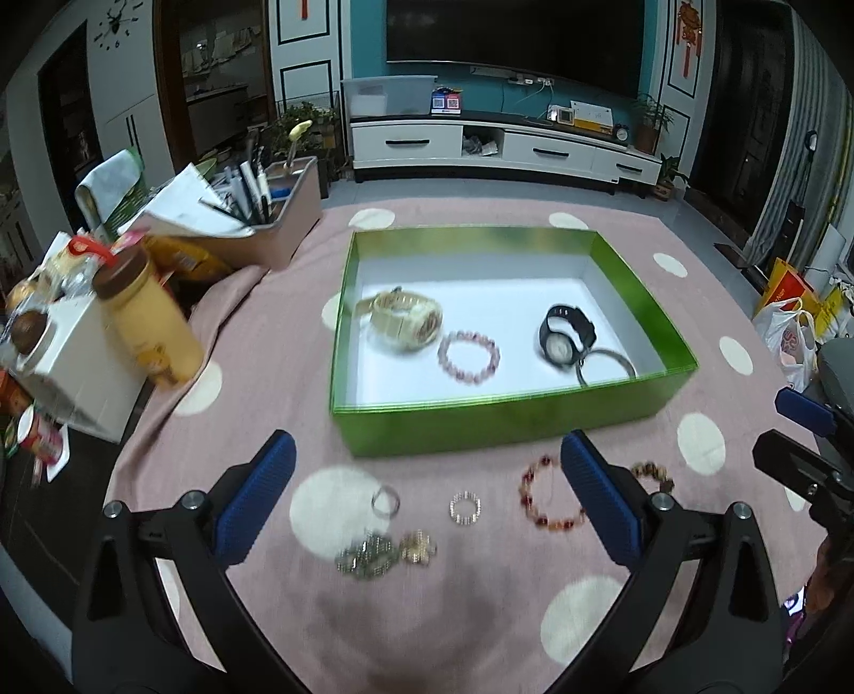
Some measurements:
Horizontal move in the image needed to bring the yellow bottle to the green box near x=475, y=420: right.
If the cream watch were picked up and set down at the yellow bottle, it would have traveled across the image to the left.
